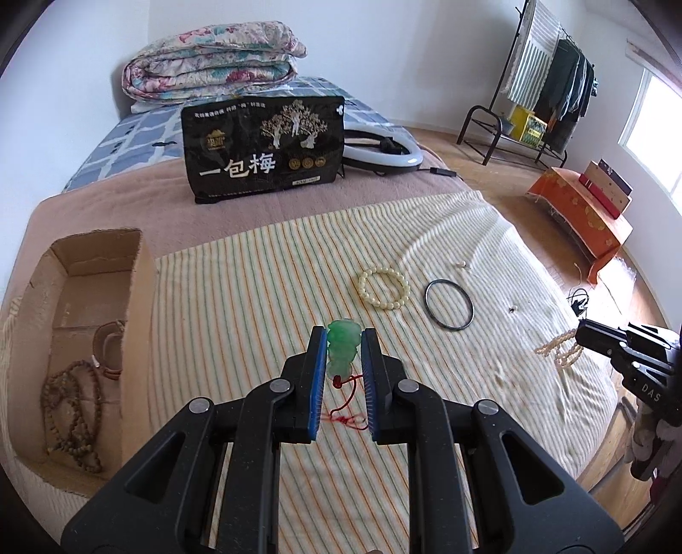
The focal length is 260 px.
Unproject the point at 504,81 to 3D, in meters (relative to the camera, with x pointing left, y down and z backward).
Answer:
(-1.145, -1.319, -1.225)

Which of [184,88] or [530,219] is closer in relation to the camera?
[184,88]

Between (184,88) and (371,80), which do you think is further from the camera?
(371,80)

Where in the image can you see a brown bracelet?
(104, 345)

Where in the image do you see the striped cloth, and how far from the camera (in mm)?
(256, 273), 278 mm

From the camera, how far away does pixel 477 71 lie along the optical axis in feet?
4.678

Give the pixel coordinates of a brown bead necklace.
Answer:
(73, 409)

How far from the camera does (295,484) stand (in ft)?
0.503

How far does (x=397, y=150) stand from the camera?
524 mm

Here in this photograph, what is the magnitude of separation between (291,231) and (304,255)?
0.044 metres

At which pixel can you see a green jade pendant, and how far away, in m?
(343, 346), 0.115 m

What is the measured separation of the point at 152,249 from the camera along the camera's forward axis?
27.2 centimetres

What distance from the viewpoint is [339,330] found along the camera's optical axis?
11.8 cm

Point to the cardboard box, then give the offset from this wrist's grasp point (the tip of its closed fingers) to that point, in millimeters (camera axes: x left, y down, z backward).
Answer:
[141,298], offset (185, -7, -60)

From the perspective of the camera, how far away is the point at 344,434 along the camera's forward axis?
0.189 m

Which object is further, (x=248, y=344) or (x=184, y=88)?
(x=184, y=88)

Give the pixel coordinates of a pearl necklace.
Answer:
[567,336]

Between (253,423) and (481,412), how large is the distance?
0.067 m

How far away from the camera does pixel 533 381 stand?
238 mm

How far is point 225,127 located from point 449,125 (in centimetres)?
211.9

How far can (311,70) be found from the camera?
4.050ft

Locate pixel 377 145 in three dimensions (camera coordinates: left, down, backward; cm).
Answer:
(-8.2, -27.8, -54.8)

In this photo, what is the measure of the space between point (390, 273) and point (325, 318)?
0.324 feet
